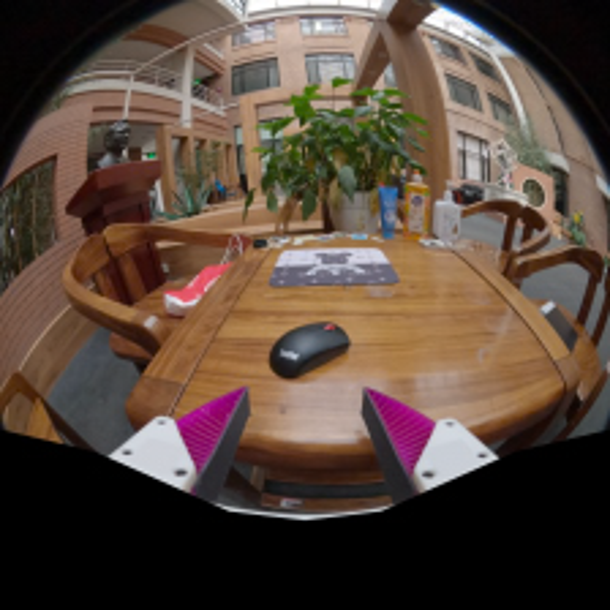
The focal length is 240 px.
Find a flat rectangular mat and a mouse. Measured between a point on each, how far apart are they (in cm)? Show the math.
Flat rectangular mat: at (330, 268), depth ~ 49.8 cm
Mouse: at (309, 347), depth ~ 25.9 cm
Offset across the image ~ 13.3 cm
Depth offset = 49.8 - 25.9 = 23.9 cm
Distance = sqrt(offset across the image**2 + depth offset**2) = sqrt(13.3**2 + 23.9**2) = 27.4 cm
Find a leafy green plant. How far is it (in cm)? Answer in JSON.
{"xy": [333, 142], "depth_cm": 91.0}
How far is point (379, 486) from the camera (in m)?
0.449
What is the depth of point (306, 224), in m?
1.788
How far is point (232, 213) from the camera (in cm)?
220.2
